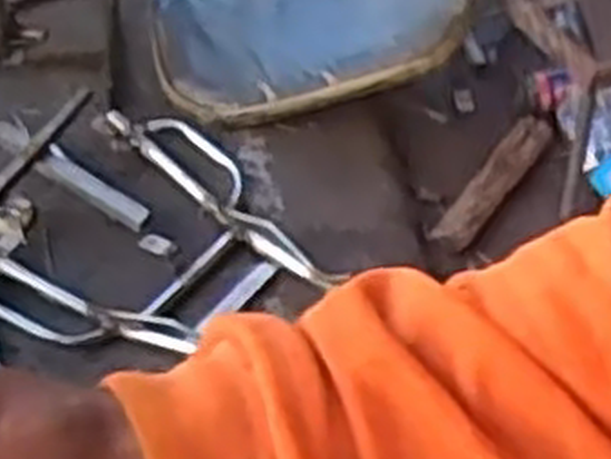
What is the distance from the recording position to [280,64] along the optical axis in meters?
1.903

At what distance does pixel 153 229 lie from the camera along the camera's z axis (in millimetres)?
1678

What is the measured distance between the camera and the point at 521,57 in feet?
6.999

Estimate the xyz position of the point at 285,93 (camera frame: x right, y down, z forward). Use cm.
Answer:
(-3.3, -20.5, 188.6)

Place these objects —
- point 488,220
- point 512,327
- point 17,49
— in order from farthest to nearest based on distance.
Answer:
point 488,220, point 17,49, point 512,327

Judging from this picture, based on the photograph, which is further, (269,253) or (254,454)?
(269,253)

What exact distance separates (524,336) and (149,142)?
148.2cm

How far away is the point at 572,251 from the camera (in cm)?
37.4

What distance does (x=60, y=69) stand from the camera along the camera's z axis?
1898mm

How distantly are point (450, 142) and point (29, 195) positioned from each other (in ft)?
2.247

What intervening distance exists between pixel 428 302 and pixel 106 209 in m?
1.392

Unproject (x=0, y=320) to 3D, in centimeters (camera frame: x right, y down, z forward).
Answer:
(-40.1, 11.8, 156.9)

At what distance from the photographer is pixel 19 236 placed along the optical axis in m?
1.654

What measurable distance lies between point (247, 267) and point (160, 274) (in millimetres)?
127

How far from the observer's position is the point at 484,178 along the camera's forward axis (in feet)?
6.348

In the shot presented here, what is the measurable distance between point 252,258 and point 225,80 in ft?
1.102

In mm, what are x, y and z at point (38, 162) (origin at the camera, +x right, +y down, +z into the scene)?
(-376, -96, 1703)

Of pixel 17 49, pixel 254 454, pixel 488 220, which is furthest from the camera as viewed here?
pixel 488 220

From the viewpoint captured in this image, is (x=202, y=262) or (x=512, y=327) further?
(x=202, y=262)

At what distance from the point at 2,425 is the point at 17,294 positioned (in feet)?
4.303

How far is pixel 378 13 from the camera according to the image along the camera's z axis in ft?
6.323

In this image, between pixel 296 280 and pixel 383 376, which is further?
pixel 296 280

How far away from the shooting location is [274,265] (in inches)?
66.84
